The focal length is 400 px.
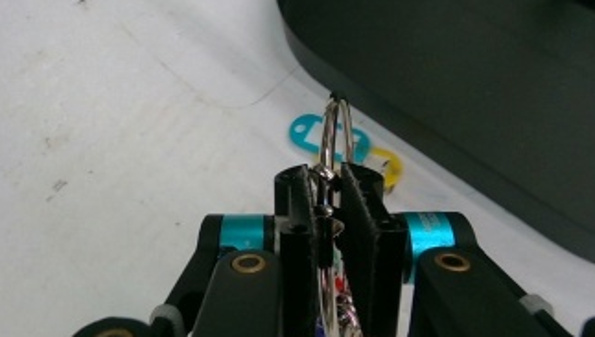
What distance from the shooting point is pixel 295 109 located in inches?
9.50

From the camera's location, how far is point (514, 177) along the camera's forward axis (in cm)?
21.2

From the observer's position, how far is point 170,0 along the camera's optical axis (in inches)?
11.13

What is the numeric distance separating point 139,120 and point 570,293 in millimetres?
254

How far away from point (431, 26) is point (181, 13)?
166 mm

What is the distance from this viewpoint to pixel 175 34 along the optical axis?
0.892 ft

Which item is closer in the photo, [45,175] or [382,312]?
[382,312]

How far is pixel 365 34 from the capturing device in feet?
0.830

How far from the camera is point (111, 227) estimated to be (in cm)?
22.7

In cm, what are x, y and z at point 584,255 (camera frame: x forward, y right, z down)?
(19.1, 13.5, 4.1)

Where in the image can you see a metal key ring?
(330, 137)

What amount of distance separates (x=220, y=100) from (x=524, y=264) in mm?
190

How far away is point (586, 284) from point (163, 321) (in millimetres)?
208

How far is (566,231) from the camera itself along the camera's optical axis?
18.5 centimetres

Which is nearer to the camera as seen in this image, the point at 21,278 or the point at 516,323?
the point at 516,323

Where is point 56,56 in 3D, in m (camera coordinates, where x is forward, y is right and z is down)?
(0.278, -0.170, -0.079)

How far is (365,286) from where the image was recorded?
0.084m

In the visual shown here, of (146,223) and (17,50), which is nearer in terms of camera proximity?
(146,223)
